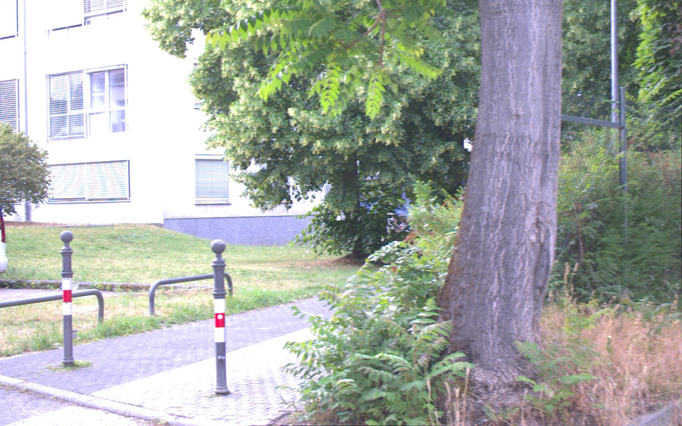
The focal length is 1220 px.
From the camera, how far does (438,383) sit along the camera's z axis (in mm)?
6628

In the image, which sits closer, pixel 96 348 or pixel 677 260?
pixel 677 260

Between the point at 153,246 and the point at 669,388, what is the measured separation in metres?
25.9

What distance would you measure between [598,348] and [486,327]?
756 millimetres

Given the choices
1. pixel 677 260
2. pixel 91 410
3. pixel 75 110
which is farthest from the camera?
pixel 75 110

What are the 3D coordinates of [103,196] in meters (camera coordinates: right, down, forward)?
(-7.85, -0.40, 40.59)

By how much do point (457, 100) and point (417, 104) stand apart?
0.86 m

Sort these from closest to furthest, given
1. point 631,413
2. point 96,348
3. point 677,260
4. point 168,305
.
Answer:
1. point 631,413
2. point 677,260
3. point 96,348
4. point 168,305

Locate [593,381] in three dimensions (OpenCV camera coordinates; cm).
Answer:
(141, 95, 675)

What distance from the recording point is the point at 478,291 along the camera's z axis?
6825 millimetres

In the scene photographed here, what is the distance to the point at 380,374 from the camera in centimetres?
684

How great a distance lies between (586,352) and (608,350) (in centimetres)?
19

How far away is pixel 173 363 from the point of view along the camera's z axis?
1003cm

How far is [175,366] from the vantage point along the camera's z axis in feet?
32.1

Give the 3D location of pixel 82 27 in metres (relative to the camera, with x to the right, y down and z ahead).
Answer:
(-8.75, -6.15, 41.56)

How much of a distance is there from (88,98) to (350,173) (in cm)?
2043

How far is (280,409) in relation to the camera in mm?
7836

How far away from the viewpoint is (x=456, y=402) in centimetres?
669

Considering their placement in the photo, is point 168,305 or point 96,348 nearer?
point 96,348

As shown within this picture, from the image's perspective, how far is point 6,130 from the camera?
3767cm

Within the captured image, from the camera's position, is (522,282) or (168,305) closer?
(522,282)

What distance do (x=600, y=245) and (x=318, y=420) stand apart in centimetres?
332

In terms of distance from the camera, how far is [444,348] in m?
6.65
